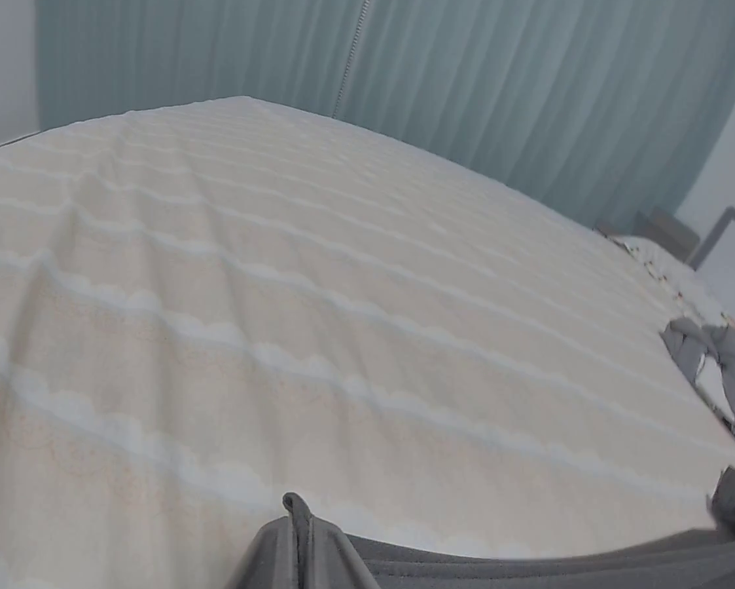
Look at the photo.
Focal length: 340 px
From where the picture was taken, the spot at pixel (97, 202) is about 9.7 in away.
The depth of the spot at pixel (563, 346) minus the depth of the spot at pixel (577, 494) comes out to 5.8 in.
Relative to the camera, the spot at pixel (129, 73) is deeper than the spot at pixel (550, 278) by 28.9 in.
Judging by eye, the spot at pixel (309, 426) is 6.1 in from the camera.
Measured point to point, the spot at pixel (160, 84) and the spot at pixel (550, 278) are 66.8 in apart.
